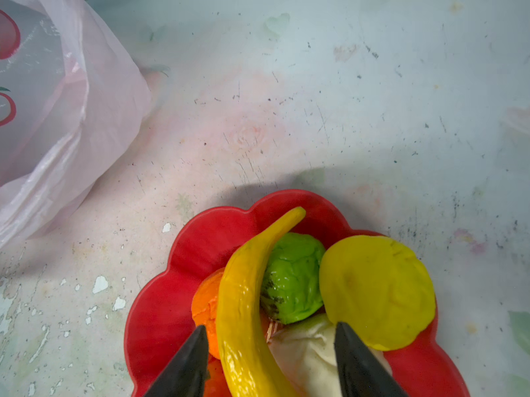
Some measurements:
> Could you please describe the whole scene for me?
A red bowl with a scalloped edge sits on a pale, paint-marked surface, holding colourful items that look like toy fruit and vegetables in yellow, green, orange and white. A translucent plastic bag with red markings lies at the upper left. Dark gripper fingertips reach in at the bottom of the view.
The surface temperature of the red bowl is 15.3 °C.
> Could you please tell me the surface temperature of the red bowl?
15.3 °C
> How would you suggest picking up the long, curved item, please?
Grip it gently across its narrow width near the middle and lift it straight up so the neighbouring items aren't disturbed.
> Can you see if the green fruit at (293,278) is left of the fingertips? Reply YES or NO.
NO.
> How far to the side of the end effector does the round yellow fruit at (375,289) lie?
Right 0.059 metres.
